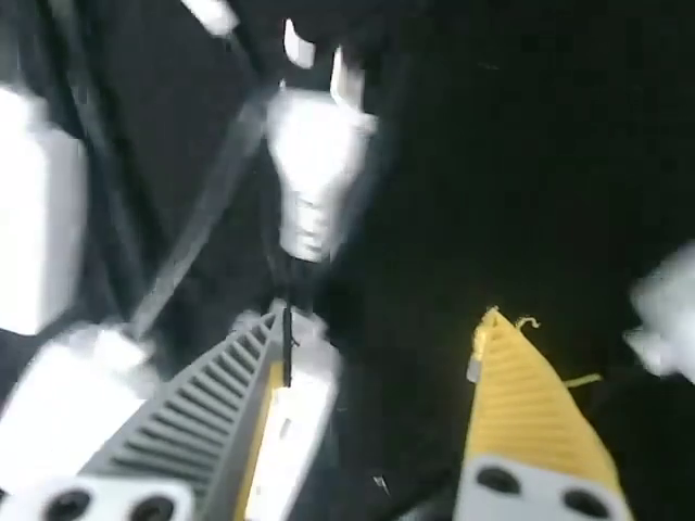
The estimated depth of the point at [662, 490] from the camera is 15.9 cm.
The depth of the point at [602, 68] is 13.1 cm.
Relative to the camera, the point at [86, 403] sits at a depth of 15.1 cm.
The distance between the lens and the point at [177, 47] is 12.9 cm.
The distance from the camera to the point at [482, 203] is 13.9 cm.
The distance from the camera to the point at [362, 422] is 15.5 cm.
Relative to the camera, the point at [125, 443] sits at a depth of 8.2 cm.
